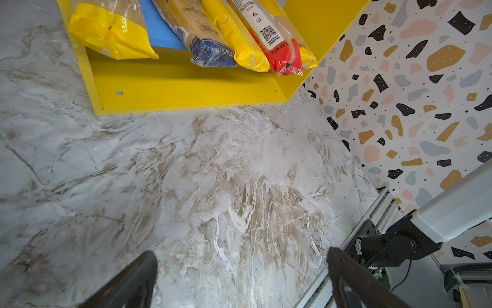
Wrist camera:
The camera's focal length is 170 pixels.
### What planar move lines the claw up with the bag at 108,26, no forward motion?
Move 133 millimeters to the left and 125 millimeters up.

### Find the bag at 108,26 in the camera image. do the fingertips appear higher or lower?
The fingertips are lower in the camera image.

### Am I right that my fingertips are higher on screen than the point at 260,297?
Yes.

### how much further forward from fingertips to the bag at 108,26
The bag at 108,26: 154 millimeters.

